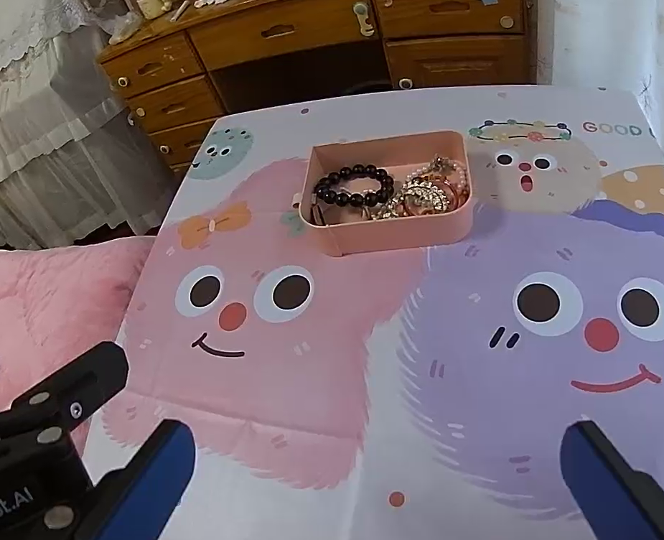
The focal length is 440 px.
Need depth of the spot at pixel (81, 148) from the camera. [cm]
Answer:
Approx. 128 cm
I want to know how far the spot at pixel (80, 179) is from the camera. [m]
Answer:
Approx. 1.43 m
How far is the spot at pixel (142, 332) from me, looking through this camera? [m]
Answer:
Approx. 0.50 m
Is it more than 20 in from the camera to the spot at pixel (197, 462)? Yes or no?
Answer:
No
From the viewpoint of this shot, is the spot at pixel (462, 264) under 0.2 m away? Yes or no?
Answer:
No
